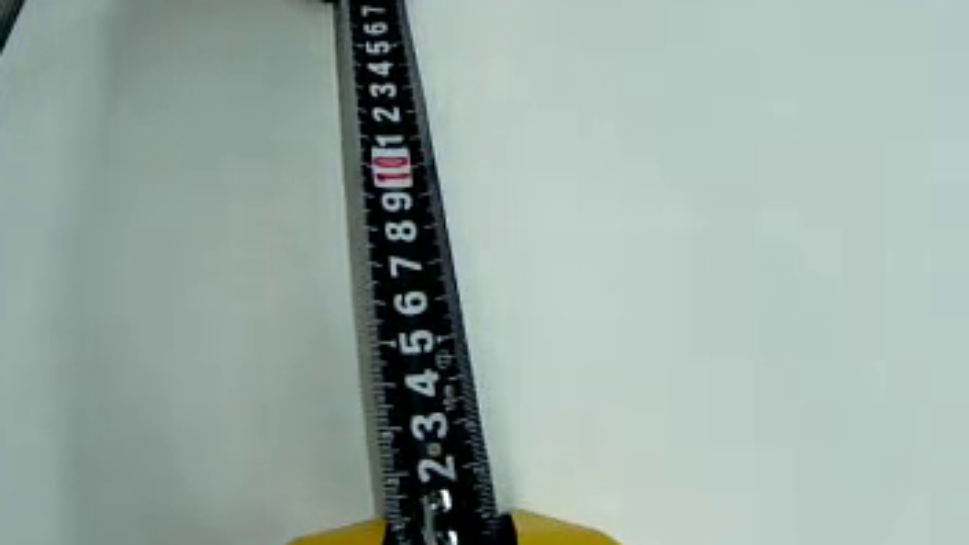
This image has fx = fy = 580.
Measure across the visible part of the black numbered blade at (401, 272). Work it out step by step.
Physical size ≈ 2.2 cm
Opposite edges: (363, 279), (450, 264)
Size in pixels = √((450 − 363)² + (279 − 264)²) = 88 px
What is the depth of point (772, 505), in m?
0.122
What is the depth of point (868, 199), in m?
0.159
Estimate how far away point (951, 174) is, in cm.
16.3
